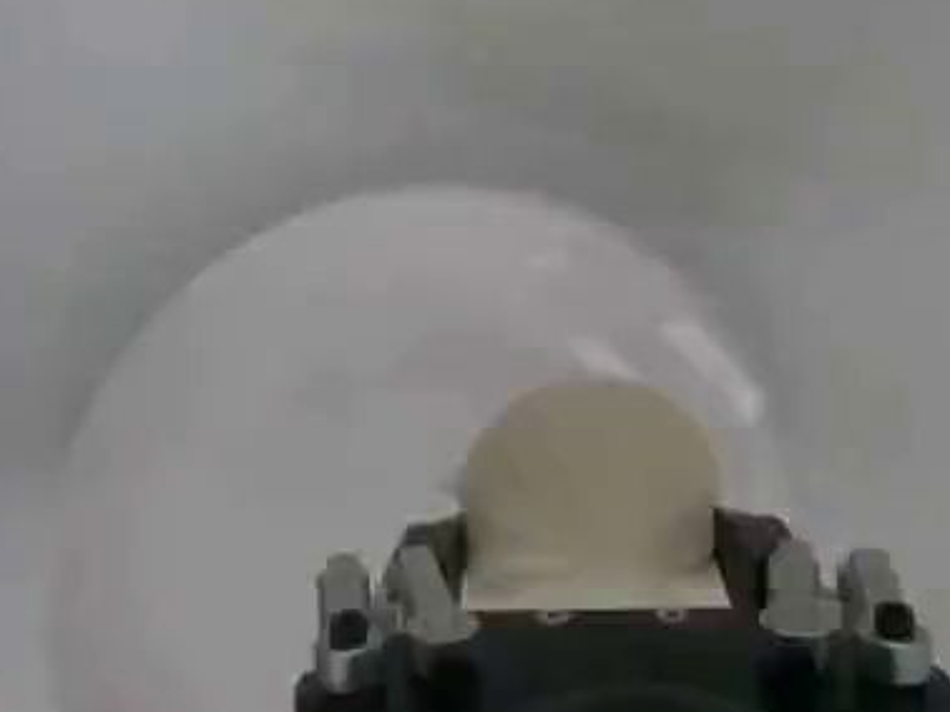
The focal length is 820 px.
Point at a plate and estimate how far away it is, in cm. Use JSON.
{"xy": [224, 494], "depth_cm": 32.2}
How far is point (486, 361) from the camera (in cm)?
35.7
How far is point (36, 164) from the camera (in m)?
0.309
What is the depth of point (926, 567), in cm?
43.7
